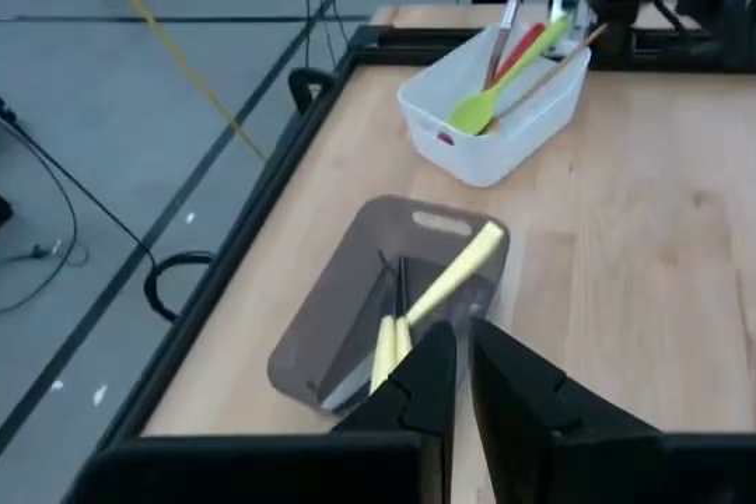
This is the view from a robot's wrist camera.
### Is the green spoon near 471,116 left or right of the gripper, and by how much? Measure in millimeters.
52mm to the right

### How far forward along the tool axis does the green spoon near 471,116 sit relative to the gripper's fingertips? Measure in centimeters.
roughly 43.6cm

